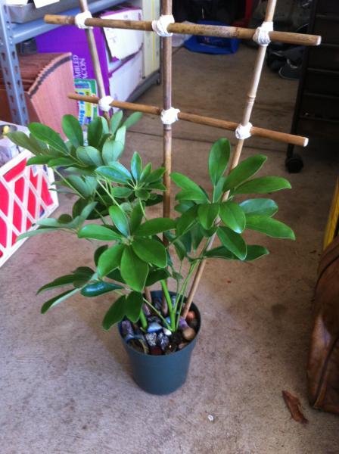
### Is the cardboard box @ (82, 47) located more distant from the camera compared to the green plant foliage @ (133, 218)?
Yes

### How far is the pot rim @ (170, 354) away from the cardboard box @ (82, 47)? Measure in cm. No need to be exact. Digits only.
113

### What's the depth to the plant stem @ (183, 293)? Measure in cm. No need to be exact. Digits only.
130

### Find the depth of the green plastic plant pot @ (161, 365). Measure in cm. No need to be exact. Digits only.
130

### Which is further off, the pot rim @ (170, 354) or the wooden dowel @ (190, 30)?
pot rim

### Need depth of the spot at pixel (11, 66) from the camera. Measure in cm. No need to be exact. Digits only.
162

